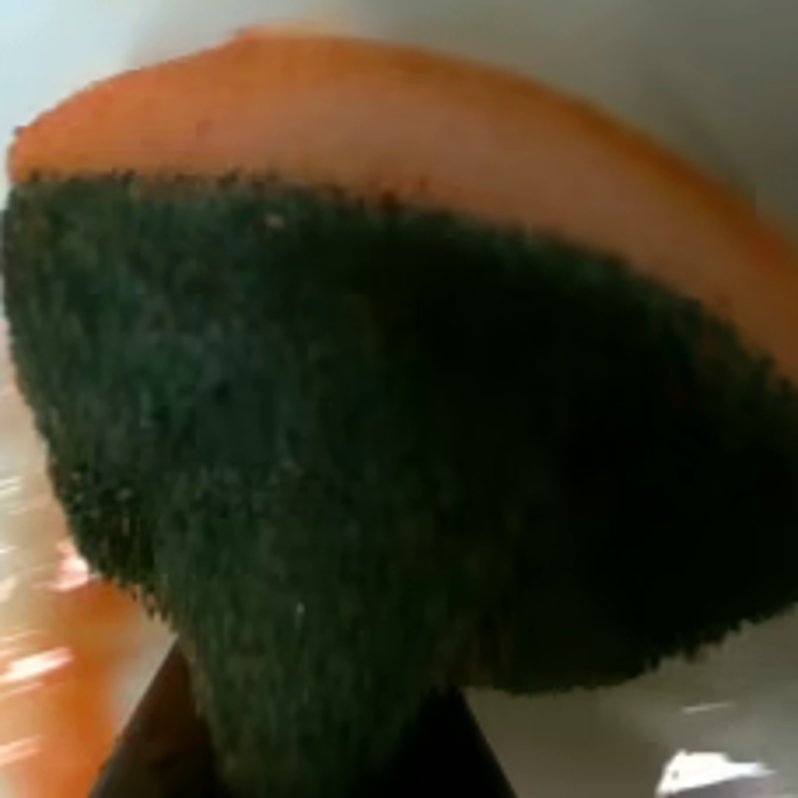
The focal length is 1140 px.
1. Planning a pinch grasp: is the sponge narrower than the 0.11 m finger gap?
yes
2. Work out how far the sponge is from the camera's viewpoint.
about 0.069 m
